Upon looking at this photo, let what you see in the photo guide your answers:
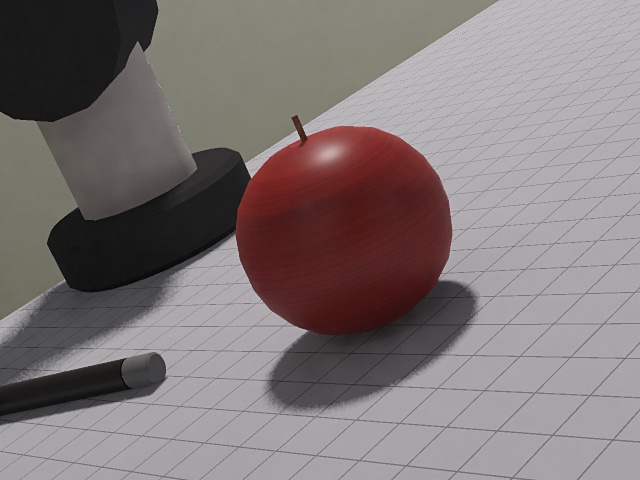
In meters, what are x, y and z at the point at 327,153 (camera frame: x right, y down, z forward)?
(0.003, -0.031, 0.455)

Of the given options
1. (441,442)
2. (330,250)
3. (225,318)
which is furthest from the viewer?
(225,318)

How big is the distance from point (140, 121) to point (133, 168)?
27 mm

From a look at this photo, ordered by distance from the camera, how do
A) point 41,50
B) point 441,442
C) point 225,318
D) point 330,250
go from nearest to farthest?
point 441,442, point 330,250, point 225,318, point 41,50

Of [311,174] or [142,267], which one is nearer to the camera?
[311,174]

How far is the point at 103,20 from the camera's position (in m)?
0.655

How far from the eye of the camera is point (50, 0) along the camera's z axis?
654mm

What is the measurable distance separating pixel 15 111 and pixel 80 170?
51mm

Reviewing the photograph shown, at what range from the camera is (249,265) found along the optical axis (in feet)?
1.531

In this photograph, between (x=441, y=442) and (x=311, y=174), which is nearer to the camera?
(x=441, y=442)

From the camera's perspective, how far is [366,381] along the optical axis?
0.442m

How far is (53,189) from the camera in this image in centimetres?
358.6

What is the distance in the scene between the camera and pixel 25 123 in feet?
11.567

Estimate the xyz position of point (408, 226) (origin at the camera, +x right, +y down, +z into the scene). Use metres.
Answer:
(0.032, -0.005, 0.449)

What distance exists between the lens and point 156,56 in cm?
338.2

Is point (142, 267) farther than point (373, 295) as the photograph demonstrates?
Yes

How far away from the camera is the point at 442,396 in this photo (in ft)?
1.331

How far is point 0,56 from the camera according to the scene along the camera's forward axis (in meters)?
0.665

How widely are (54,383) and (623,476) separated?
298mm

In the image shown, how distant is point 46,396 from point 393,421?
0.673ft

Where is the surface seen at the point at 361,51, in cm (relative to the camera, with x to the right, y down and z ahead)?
(10.9, -49.3, 327.4)

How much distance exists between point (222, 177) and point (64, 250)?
98 millimetres
